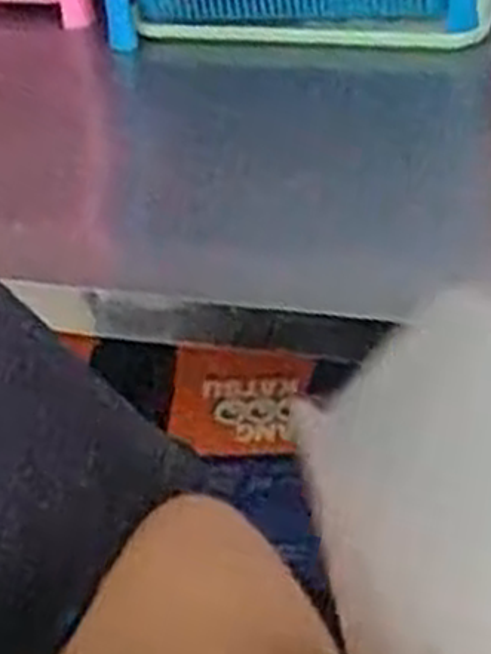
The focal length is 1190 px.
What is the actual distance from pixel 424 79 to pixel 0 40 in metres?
0.388

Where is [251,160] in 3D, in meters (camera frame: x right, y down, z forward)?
(0.005, -0.142, 1.007)

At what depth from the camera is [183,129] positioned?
1016 millimetres

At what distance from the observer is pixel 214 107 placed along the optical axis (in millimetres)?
997

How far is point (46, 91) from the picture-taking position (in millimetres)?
1054

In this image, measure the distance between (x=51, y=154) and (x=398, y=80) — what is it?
1.097 ft

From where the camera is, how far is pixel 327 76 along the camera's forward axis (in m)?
0.956

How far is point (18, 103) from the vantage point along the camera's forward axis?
1.074 metres

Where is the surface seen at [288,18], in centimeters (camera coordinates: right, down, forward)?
(3.4, -25.0, 94.2)

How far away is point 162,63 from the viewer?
0.993 metres

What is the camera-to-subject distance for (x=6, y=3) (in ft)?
3.397

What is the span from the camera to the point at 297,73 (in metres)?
0.960

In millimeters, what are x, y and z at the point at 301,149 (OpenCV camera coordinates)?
(47, -149, 986)

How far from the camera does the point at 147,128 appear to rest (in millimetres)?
1025
